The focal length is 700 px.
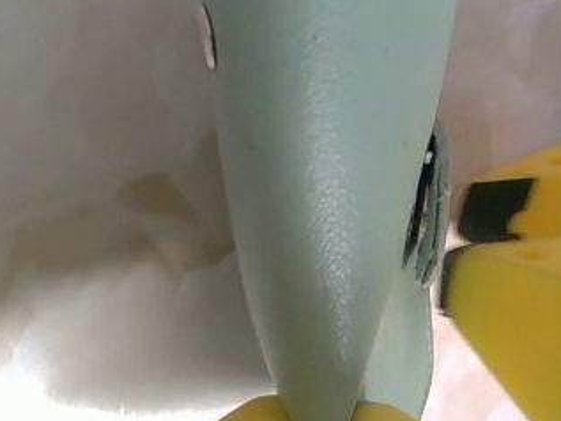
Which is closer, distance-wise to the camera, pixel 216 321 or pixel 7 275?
pixel 7 275

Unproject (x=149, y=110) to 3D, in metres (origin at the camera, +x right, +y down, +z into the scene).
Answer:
(-0.022, -0.017, 0.120)

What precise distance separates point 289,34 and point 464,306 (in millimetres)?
78

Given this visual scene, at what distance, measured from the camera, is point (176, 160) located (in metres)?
0.124

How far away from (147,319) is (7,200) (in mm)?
33

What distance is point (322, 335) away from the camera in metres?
0.078

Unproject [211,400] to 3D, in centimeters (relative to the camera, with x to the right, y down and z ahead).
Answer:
(-1.3, 3.7, 14.0)

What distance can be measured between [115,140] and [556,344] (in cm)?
7.9

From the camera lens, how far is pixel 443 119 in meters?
0.165

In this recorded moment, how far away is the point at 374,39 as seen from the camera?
0.069 m

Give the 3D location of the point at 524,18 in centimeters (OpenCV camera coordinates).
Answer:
(6.4, -5.0, 17.7)

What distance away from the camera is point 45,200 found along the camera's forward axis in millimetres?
112

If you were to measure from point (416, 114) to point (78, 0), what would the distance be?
0.061 metres

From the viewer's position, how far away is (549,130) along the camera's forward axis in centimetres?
19.3

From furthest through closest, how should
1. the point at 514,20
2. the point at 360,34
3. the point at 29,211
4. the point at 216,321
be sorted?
the point at 514,20, the point at 216,321, the point at 29,211, the point at 360,34

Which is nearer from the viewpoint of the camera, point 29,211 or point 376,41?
point 376,41

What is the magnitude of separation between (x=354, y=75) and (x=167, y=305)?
73mm

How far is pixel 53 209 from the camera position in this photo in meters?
0.113

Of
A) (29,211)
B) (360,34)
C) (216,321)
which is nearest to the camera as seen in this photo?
(360,34)

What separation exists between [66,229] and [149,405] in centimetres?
3.8

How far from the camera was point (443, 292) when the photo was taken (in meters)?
0.134

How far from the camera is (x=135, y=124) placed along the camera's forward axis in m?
0.119
